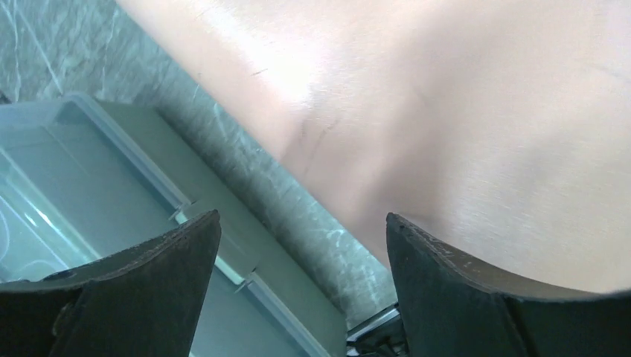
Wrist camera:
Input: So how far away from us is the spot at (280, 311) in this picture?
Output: 324 mm
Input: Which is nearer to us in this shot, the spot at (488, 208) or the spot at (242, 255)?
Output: the spot at (488, 208)
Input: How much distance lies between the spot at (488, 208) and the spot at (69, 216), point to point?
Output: 295 mm
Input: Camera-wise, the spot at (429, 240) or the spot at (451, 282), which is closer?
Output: the spot at (451, 282)
